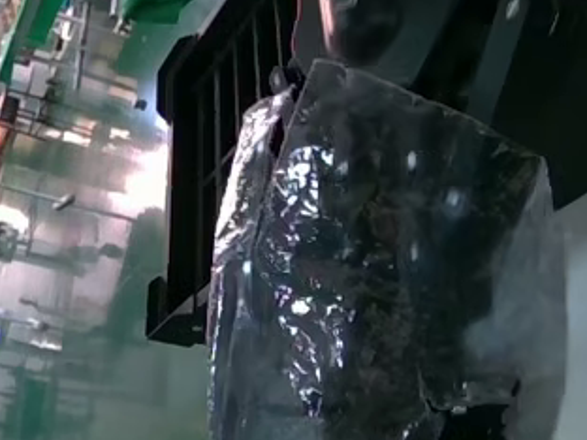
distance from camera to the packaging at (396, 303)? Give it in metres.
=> 0.177 metres
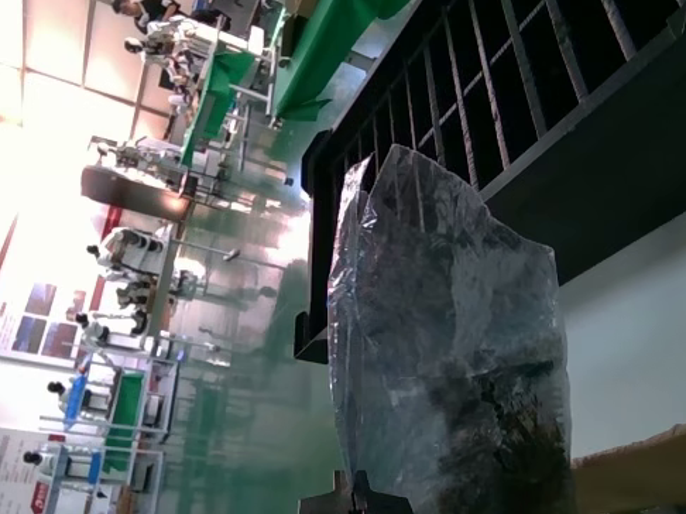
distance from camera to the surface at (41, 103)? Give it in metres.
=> 7.295 metres
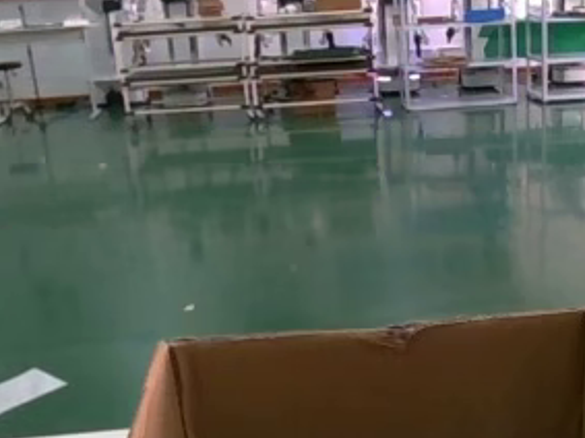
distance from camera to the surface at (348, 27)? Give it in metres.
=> 6.674 metres
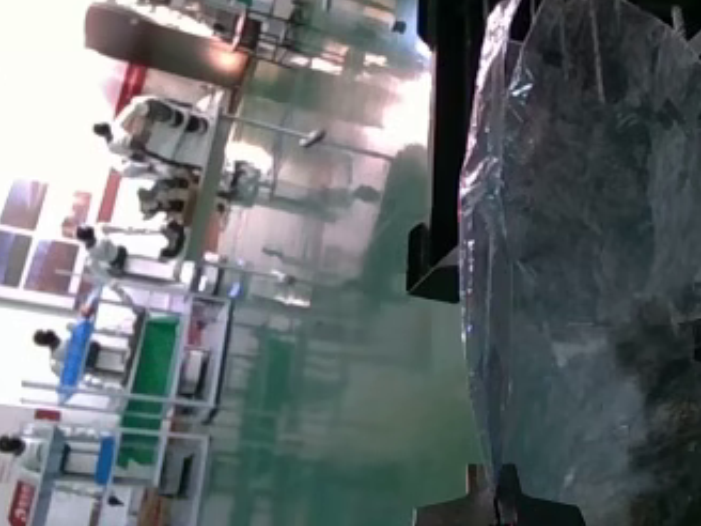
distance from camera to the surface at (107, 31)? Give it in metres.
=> 7.105 metres
